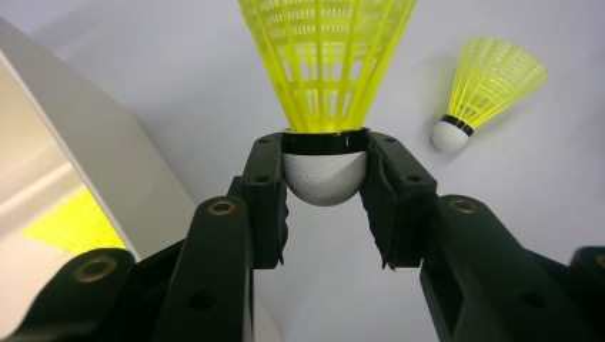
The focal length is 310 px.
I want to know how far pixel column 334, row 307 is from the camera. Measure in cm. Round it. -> 24
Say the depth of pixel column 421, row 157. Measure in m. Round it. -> 0.26
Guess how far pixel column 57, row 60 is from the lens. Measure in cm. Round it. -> 16
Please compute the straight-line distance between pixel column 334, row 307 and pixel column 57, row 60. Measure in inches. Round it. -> 9
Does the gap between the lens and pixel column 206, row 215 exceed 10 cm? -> No.
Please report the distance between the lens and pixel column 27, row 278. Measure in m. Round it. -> 0.22
